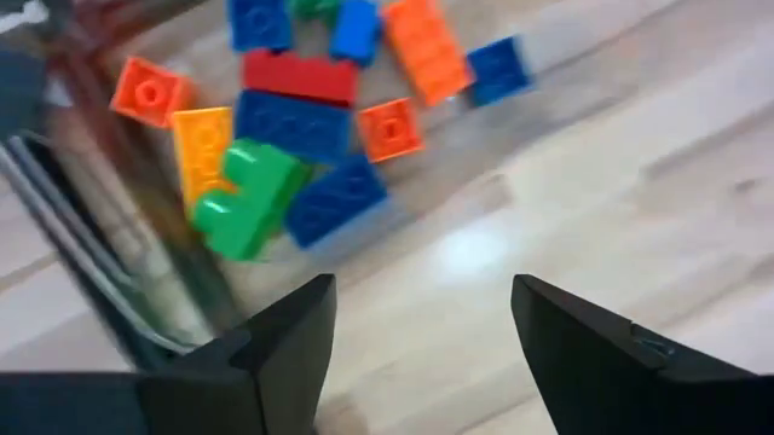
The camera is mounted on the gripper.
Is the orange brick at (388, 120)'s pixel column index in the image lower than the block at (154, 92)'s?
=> No.
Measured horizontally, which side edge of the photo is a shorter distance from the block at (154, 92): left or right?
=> Left.
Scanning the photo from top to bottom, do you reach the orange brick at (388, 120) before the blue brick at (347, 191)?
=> Yes.
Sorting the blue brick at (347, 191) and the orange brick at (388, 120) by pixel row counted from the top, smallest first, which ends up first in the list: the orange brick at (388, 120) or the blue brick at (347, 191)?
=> The orange brick.
